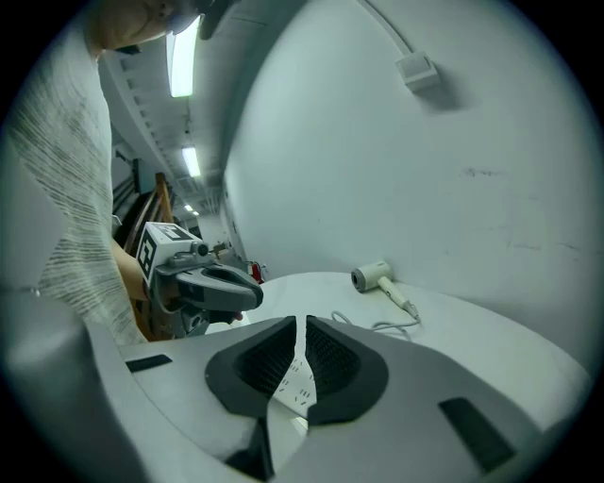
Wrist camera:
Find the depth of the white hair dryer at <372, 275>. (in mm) Looks like 397 mm.
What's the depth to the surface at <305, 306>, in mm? I'd estimate 422 mm.
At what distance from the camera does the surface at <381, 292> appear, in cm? The camera is 38.7 cm from the surface at <381, 292>.
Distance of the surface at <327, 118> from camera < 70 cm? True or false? True.
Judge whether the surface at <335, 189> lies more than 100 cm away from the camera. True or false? False.
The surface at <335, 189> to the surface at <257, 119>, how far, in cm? It comes to 99.3 cm.
